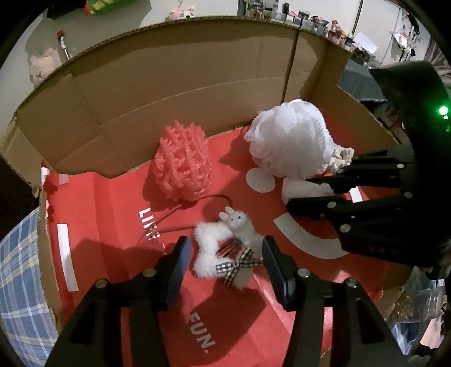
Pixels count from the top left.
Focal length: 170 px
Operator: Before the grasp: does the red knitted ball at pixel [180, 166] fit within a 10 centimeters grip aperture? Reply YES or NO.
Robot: YES.
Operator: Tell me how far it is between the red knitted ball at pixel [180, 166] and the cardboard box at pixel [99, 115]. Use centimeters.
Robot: 8.8 centimeters or so.
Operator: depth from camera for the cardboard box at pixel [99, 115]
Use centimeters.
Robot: It's 10.3 centimeters away.
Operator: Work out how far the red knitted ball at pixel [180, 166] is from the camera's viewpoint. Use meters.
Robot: Somewhere near 0.113 meters.
